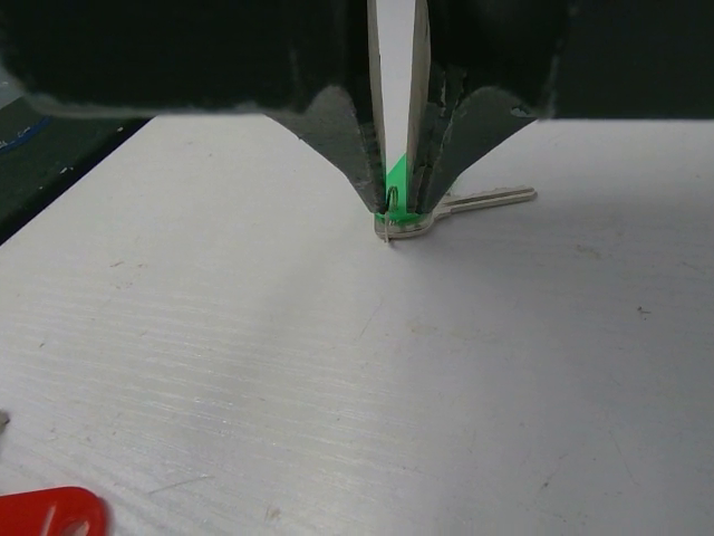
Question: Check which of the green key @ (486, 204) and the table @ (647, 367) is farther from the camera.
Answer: green key

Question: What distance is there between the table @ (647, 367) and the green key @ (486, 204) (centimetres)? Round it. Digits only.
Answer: 7

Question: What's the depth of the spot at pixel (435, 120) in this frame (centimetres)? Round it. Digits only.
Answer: 8

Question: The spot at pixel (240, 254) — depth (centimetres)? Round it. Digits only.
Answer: 17

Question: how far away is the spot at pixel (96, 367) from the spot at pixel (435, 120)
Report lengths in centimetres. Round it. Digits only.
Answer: 12

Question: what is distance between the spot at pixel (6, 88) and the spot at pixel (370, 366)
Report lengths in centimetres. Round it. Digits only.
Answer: 41

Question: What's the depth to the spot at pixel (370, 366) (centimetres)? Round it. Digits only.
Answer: 12

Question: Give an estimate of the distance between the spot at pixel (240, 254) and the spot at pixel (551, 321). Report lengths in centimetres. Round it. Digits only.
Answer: 10

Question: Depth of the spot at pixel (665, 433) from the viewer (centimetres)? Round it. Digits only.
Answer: 9

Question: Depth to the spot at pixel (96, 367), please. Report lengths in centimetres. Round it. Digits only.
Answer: 14

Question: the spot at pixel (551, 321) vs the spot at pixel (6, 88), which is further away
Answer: spot at pixel (6, 88)

